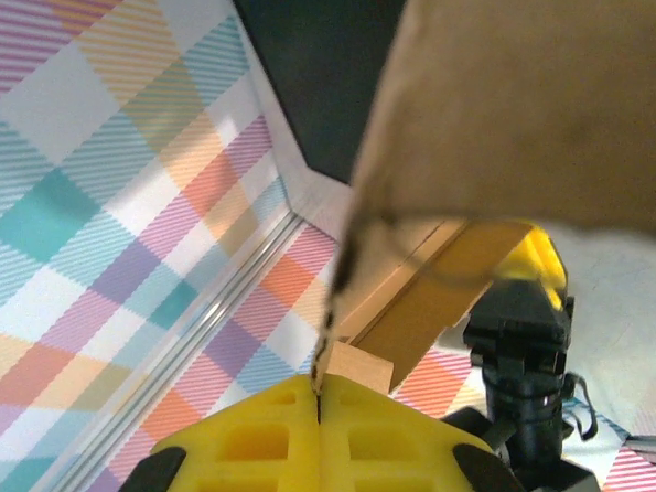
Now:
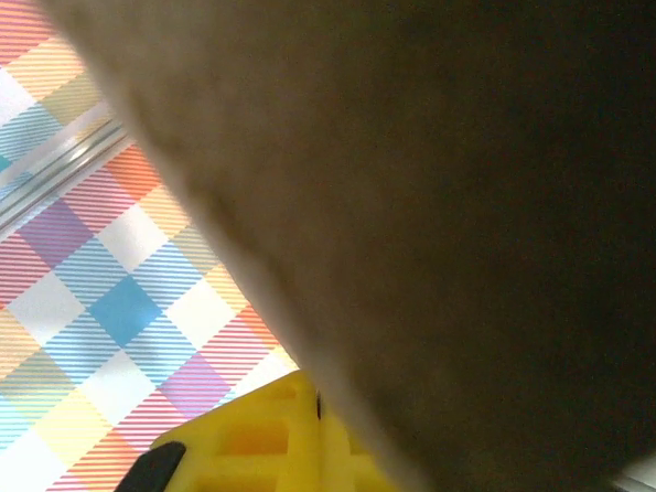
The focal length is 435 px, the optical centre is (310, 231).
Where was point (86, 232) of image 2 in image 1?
[255, 341]
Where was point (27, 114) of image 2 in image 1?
[210, 251]
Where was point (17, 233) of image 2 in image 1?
[203, 353]
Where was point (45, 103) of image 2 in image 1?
[221, 240]
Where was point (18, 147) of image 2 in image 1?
[203, 279]
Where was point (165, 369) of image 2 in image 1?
hidden
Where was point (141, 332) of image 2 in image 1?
hidden
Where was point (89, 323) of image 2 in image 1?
hidden
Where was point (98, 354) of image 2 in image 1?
hidden
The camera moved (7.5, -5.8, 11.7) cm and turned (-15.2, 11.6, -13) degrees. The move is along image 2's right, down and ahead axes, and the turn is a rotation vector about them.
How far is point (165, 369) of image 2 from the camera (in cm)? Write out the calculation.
Same point in image 1: hidden, so can't triangulate
Estimated depth: about 71.6 cm
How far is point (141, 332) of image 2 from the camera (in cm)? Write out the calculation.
Same point in image 1: hidden, so can't triangulate
Estimated depth: about 71.8 cm
